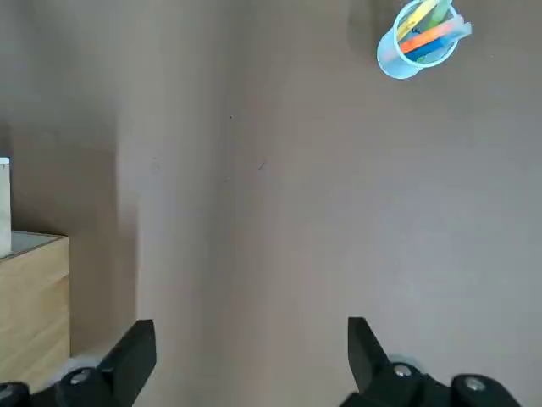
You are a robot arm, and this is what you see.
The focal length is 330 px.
From where the picture was taken, the spot at pixel (13, 211) is about 615 millimetres away.
The camera sees the spot at pixel (268, 265) at a depth of 606 millimetres.
Relative to the camera, the spot at pixel (523, 243) sits at a depth of 576 millimetres.
The spot at pixel (385, 267) lies at roughly 596 millimetres from the camera.
From where the picture was taken, the spot at pixel (495, 142) is about 550 millimetres away.
The actual distance between the spot at pixel (268, 265) and the spot at pixel (69, 249) is close to 383 millimetres.
The scene depth at the spot at pixel (239, 117) is 565 millimetres.
